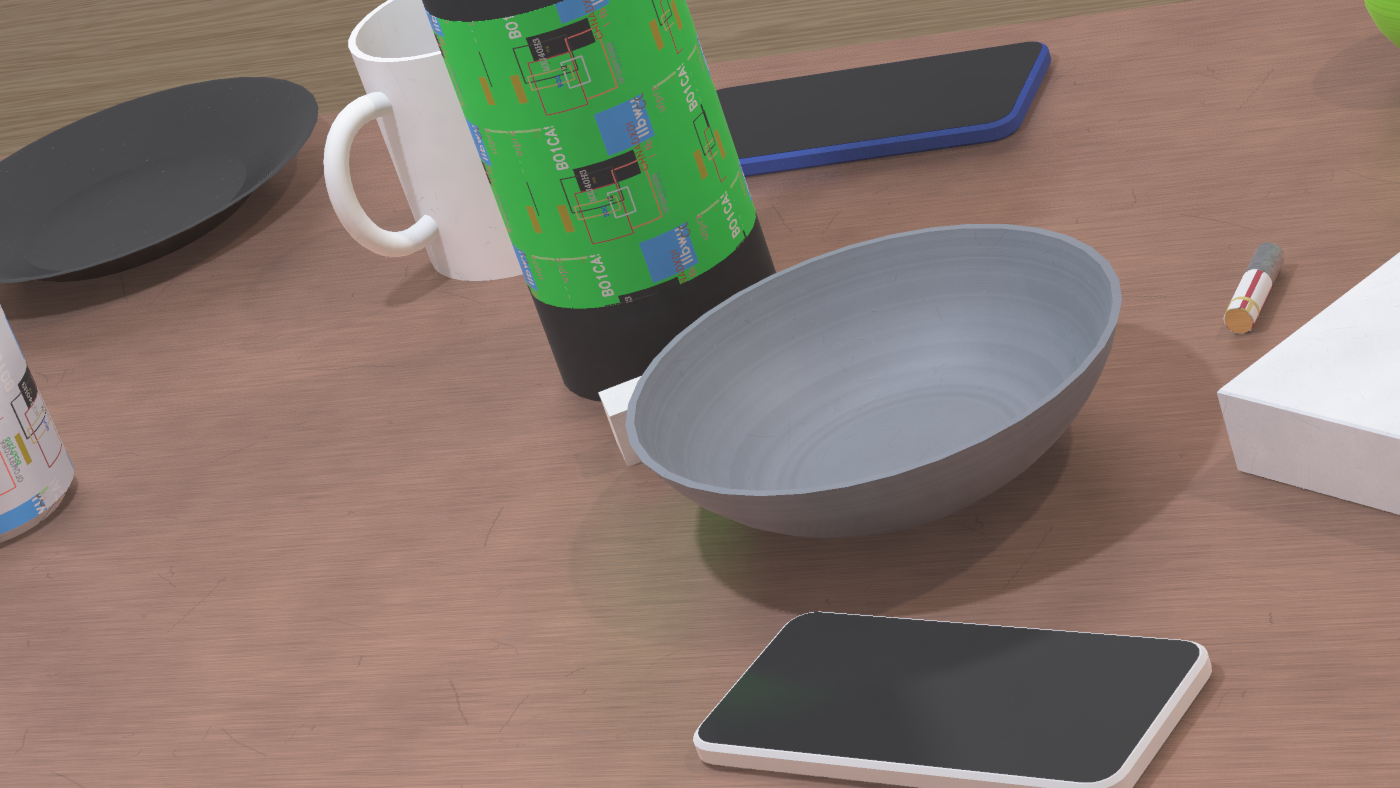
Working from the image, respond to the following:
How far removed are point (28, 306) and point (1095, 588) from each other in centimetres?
62.2

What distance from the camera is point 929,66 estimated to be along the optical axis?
4.692 ft

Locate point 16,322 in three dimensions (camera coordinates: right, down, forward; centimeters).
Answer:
(-29.4, -3.1, 151.2)

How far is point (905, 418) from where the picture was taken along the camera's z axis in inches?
46.76

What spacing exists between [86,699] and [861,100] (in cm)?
41.8

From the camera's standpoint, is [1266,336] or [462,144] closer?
[1266,336]

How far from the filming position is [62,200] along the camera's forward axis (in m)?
1.610

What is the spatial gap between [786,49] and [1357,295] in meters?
2.754

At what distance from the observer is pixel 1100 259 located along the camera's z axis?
1154 mm

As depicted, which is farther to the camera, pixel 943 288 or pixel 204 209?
pixel 204 209

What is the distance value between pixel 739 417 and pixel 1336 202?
228 millimetres

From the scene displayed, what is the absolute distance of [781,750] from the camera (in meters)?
1.027

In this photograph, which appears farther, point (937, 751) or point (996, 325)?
point (996, 325)

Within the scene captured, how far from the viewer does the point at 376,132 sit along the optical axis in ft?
5.173

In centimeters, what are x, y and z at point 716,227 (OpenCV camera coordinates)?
(0.6, -5.9, 124.9)

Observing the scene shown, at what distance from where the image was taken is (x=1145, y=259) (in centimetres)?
124.4

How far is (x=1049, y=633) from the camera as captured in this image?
103.8cm
